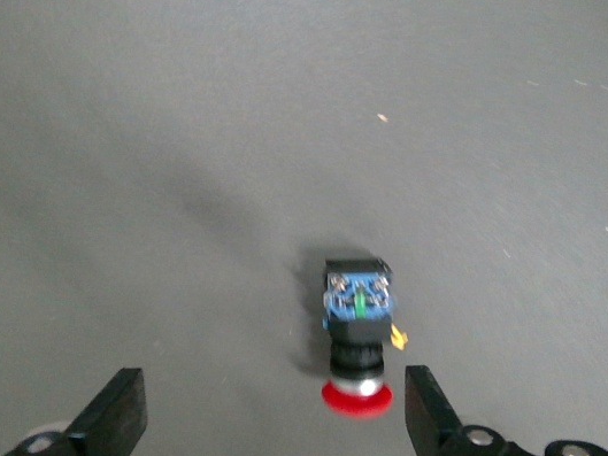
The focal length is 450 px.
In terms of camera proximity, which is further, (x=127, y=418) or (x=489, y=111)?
(x=489, y=111)

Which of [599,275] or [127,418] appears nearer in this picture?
[127,418]

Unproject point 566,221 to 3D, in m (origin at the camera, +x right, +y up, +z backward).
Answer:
(0.144, 0.004, -0.242)

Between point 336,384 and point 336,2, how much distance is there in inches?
7.64

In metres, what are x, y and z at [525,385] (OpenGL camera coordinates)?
(0.132, -0.093, -0.262)

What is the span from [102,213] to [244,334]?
103 millimetres

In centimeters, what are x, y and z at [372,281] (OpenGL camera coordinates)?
(3.4, -2.7, -22.2)

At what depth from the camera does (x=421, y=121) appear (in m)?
0.231

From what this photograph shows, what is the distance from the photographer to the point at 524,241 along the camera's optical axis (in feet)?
0.803

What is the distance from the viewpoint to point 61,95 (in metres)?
0.228

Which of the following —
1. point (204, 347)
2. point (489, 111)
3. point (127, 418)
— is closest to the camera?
point (127, 418)

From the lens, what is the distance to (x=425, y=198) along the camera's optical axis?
24.0 centimetres

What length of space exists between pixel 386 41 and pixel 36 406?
0.287m

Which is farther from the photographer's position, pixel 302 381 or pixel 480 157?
pixel 302 381

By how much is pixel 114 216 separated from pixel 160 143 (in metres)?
0.048

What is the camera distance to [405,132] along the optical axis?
0.763 ft

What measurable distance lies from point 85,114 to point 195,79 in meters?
0.061

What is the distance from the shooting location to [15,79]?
226mm

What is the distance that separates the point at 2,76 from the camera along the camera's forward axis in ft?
0.740

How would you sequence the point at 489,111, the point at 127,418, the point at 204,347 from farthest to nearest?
the point at 204,347 → the point at 489,111 → the point at 127,418

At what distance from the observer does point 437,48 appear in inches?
8.82

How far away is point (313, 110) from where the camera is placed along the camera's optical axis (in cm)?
23.0

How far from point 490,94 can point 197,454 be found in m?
0.266
